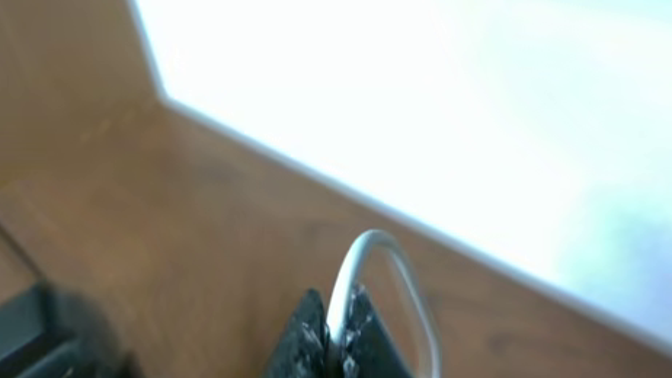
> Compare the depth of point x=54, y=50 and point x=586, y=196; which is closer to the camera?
point x=586, y=196
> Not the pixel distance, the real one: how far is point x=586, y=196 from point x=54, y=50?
~868 mm
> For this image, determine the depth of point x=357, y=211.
~717 mm
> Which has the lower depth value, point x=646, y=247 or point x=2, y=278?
point x=646, y=247
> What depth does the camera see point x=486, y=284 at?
~605 mm
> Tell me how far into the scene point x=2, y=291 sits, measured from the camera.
~642 mm
